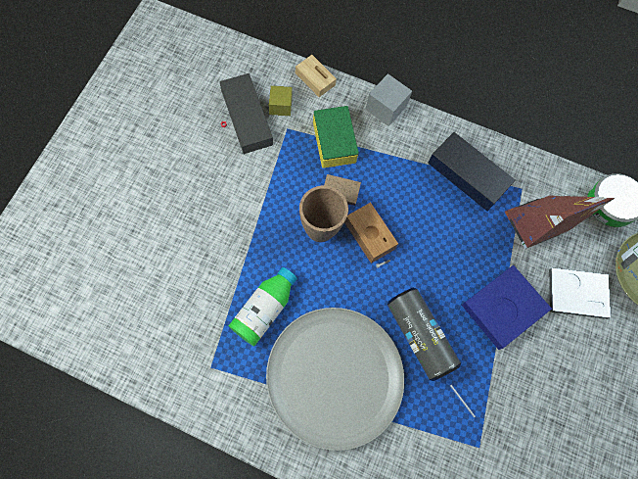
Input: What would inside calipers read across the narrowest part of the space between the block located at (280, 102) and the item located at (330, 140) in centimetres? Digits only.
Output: 4.2
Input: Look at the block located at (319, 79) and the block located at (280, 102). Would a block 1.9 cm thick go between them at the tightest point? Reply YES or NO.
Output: YES
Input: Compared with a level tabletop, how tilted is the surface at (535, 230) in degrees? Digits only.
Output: 90
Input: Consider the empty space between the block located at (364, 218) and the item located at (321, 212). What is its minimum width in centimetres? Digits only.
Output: 1.2
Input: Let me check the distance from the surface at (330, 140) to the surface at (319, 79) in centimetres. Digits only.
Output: 13.2
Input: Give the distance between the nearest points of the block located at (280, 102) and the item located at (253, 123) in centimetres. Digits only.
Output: 1.2
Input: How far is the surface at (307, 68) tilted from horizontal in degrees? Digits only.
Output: 0
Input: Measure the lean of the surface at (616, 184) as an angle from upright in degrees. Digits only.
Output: 90
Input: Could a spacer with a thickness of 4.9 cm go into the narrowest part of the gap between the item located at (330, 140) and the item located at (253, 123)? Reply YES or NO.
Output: YES
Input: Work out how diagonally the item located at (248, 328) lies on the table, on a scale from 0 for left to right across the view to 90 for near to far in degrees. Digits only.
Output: 54
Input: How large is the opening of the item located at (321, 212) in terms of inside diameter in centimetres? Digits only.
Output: 6.5
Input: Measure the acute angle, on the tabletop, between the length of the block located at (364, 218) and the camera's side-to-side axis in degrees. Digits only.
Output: 59
